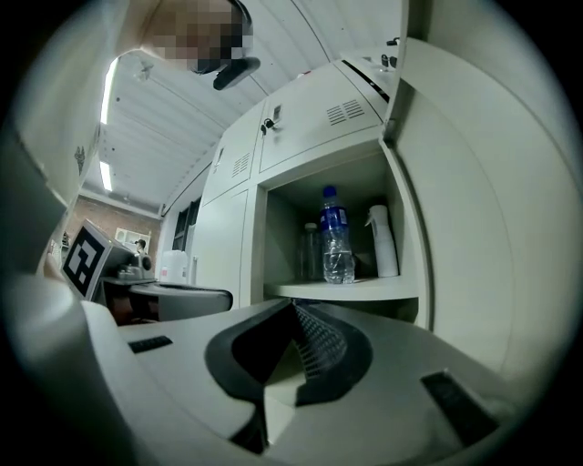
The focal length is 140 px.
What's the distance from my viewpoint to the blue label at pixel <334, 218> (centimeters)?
28.7 cm, roughly.
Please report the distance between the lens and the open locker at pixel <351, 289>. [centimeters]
Somewhere near 19.0 cm.
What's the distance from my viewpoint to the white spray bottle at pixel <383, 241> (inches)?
Roughly 12.7 in.
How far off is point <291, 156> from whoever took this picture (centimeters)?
Roughly 24.5 cm.
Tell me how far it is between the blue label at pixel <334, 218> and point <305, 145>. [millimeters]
approx 160 mm
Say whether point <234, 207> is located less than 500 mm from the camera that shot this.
Yes.
